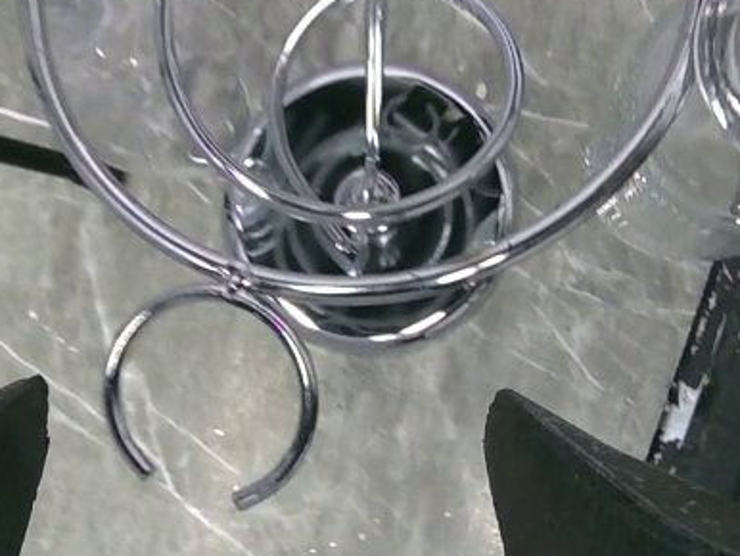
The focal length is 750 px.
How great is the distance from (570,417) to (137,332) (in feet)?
0.739

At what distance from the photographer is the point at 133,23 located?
1.320ft

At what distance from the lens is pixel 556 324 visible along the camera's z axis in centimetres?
38.3

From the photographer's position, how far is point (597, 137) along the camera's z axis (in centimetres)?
39.1

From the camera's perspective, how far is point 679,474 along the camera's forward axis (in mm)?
374

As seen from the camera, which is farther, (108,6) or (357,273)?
(108,6)

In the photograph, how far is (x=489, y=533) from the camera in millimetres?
375

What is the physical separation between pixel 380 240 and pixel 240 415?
0.377 ft

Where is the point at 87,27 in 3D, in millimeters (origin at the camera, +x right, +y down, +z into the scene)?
(-155, -137, 403)

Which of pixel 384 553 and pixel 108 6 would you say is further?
pixel 108 6

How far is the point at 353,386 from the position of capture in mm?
382

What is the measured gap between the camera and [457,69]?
1.299 ft

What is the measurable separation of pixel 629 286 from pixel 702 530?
1.043 ft

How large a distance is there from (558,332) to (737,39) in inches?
9.53

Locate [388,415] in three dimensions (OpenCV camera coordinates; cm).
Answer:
(0.9, 7.0, 38.1)

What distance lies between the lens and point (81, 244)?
1.286 feet

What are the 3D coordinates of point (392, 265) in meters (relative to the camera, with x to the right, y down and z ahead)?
(0.010, -0.006, 0.371)

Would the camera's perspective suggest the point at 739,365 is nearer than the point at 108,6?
Yes

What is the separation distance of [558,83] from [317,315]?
6.66 inches

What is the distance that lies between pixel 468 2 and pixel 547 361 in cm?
18.7

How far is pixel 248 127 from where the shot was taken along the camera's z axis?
0.394 m
